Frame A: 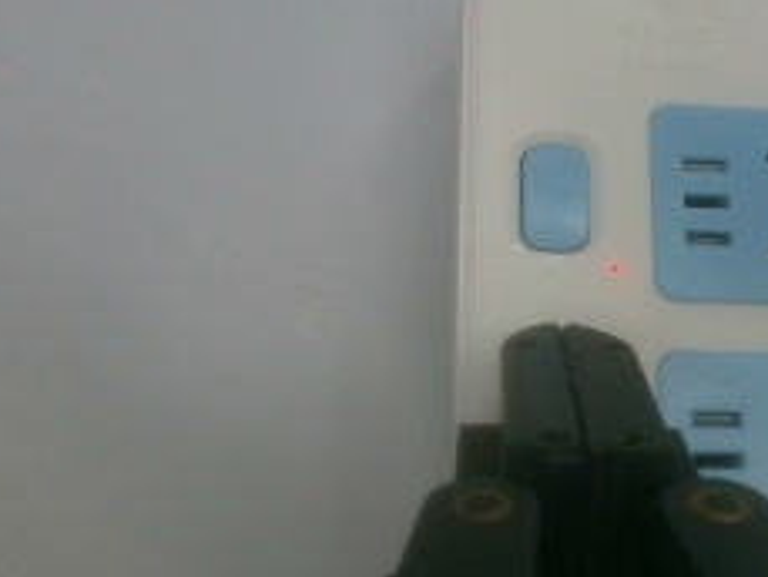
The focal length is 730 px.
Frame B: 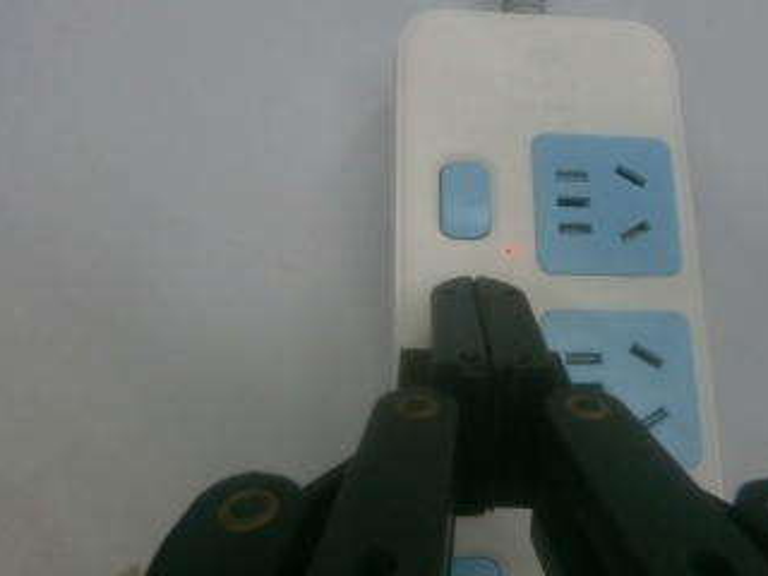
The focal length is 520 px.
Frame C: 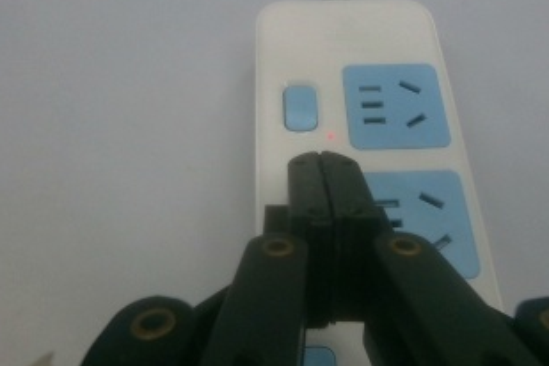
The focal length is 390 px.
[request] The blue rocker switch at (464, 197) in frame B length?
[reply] 2 cm
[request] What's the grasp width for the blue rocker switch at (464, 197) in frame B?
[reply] 1 cm
